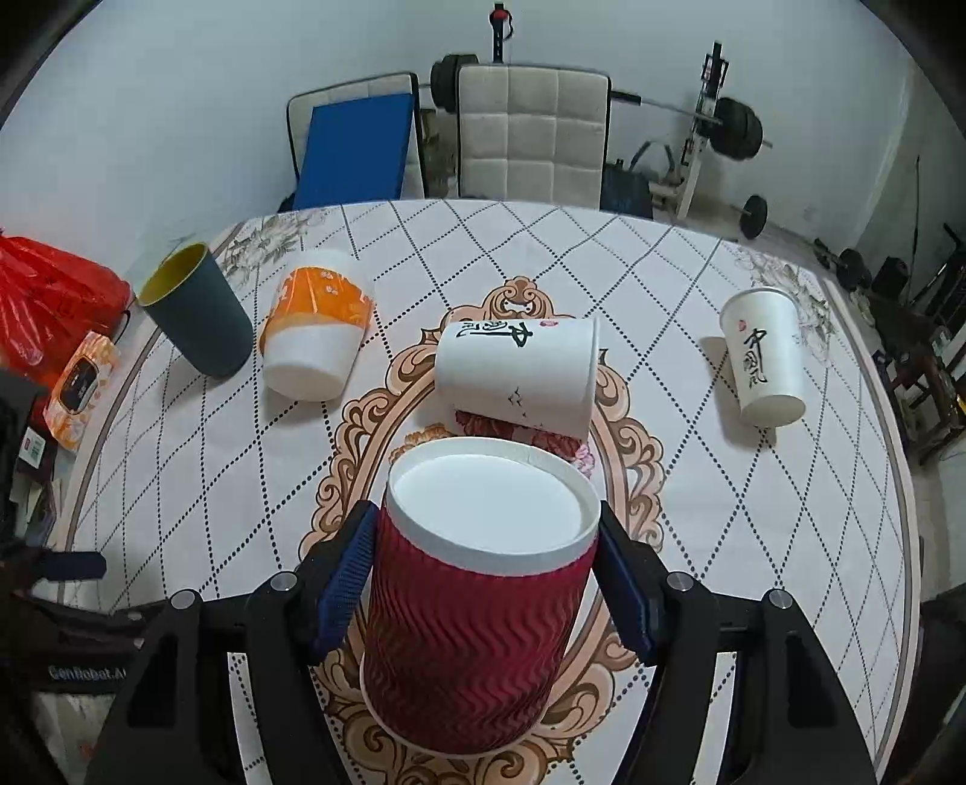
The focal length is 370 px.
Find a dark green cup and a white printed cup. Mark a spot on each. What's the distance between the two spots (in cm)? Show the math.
Dark green cup: pixel (193, 314), depth: about 21.1 cm
White printed cup: pixel (519, 374), depth: about 19.3 cm
Difference across the image: about 24.1 cm
Depth difference = 21.1 - 19.3 = 1.8 cm
Distance = sqrt(difference across the image^2 + depth difference^2) = sqrt(24.1^2 + 1.8^2) = 24.2 cm
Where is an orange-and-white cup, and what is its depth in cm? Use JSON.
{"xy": [314, 329], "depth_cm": 21.2}
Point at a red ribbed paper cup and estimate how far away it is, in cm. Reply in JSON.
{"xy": [477, 628], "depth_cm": 8.1}
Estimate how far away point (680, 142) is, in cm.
144.0
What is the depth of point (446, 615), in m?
0.08
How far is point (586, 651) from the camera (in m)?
0.17
